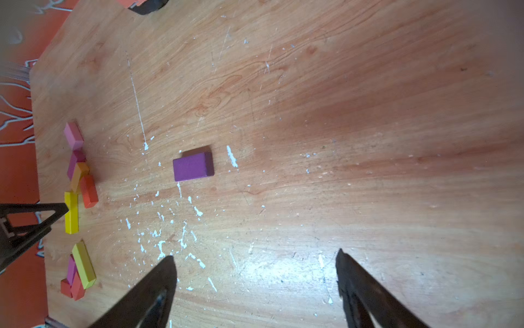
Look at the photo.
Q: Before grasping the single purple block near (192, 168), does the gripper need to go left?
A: Yes
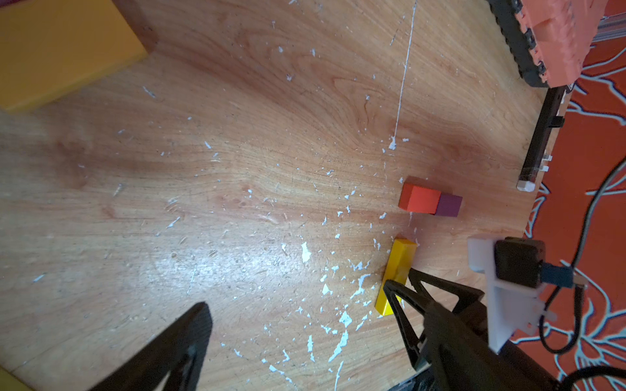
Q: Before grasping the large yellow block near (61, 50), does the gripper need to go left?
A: Yes
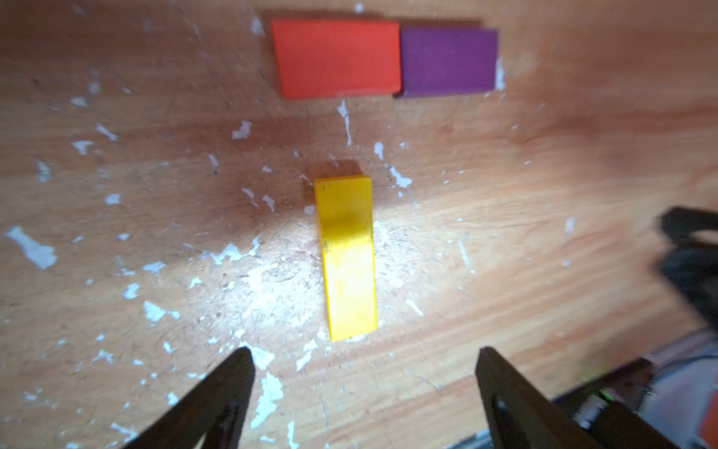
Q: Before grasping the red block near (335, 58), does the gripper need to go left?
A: Yes
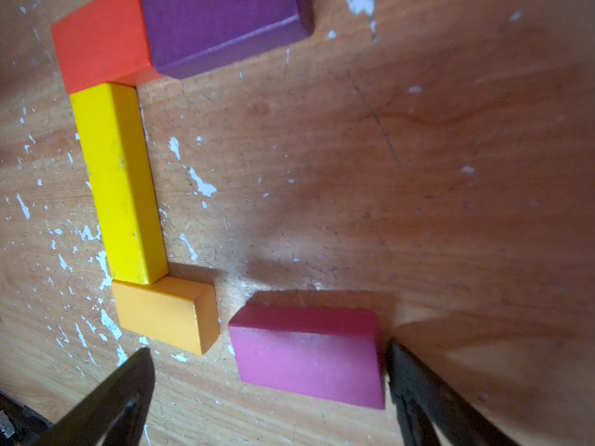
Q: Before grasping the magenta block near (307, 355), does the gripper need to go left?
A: No
